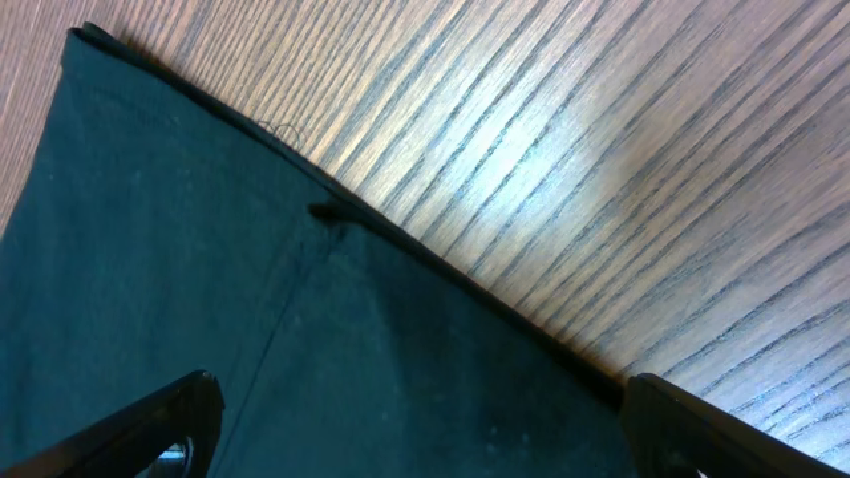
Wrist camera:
From where the picture was taken, the dark fabric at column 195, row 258 is about 20 centimeters away.
Relative to the jaws, the side-to-side position of the dark fabric is 10 centimeters to the left.
